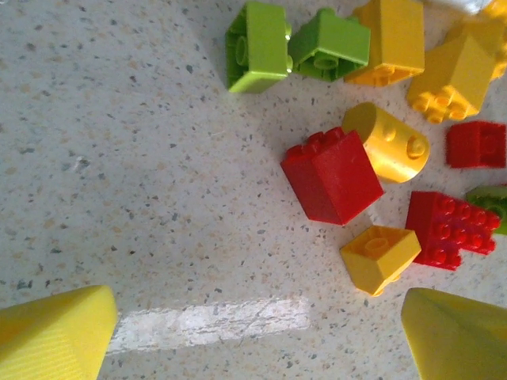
Working leftmost-first in the camera view, which should be grasped before the other, the light green lego at (259,62) or the green brick at (489,198)?
[A] the green brick [B] the light green lego
-> B
After releasing the green brick at (489,198), which way in the camera image should the wrist move to get to the light green lego at (259,62), right or left?
[A] left [B] right
-> A
If the lens is focused on the light green lego at (259,62), should I tell the photographer to turn the focus nearer or farther to sharpen the green brick at (489,198)?
[A] farther [B] nearer
-> A
Would an on-camera flash light the green brick at (489,198) more strongly than the light green lego at (259,62)?
[A] yes [B] no
-> B
